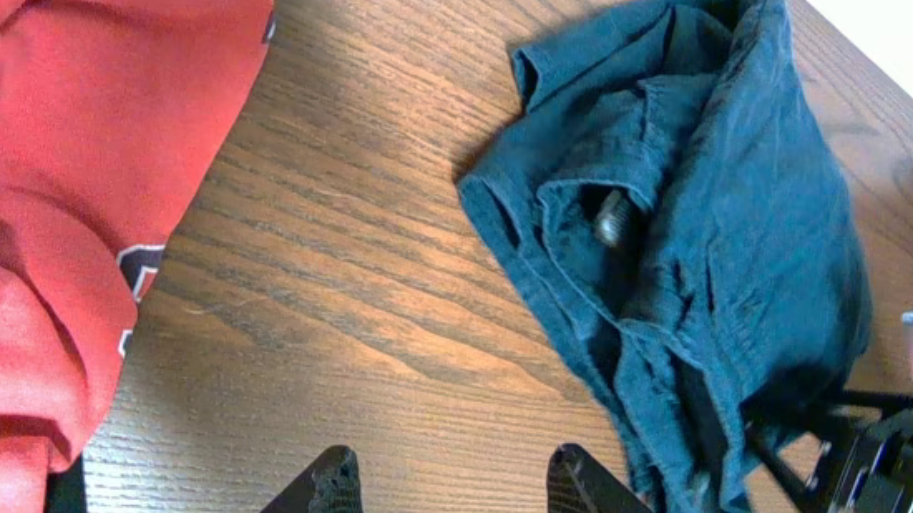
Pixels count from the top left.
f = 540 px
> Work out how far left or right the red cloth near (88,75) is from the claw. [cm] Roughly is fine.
left 12
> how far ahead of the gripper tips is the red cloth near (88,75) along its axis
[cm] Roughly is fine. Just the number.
11
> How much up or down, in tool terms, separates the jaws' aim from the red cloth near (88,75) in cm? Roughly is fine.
up 6
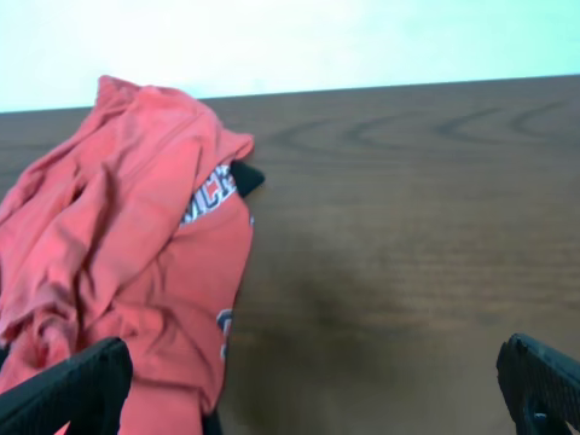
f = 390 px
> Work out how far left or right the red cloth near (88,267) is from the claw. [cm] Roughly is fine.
left 17
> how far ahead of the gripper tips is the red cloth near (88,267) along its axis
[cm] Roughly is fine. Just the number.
18
